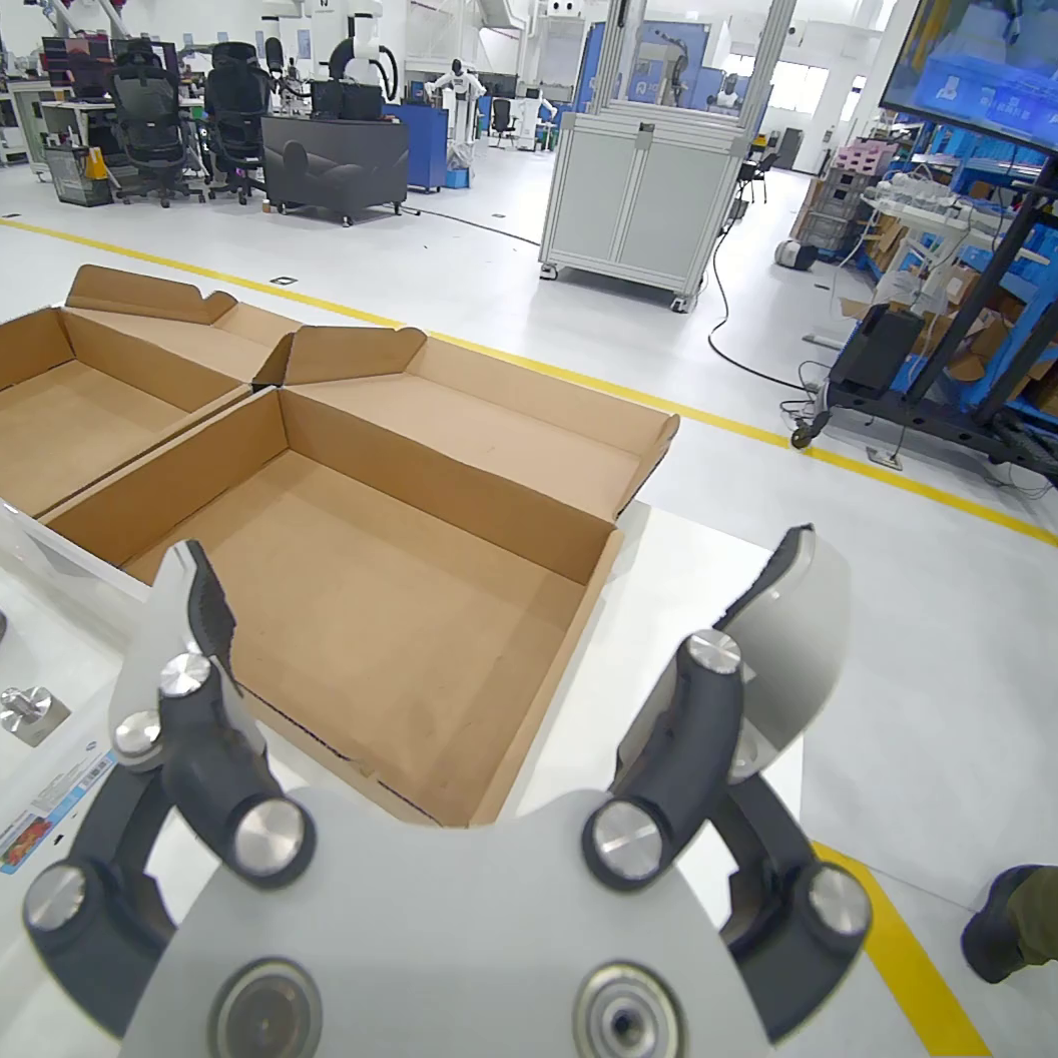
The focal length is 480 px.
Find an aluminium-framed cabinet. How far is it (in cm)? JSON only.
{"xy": [637, 191], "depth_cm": 222.4}
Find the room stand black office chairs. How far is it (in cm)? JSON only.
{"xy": [147, 110], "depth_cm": 319.6}
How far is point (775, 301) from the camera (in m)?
2.890
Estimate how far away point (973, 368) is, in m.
1.626
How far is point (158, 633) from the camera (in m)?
0.091
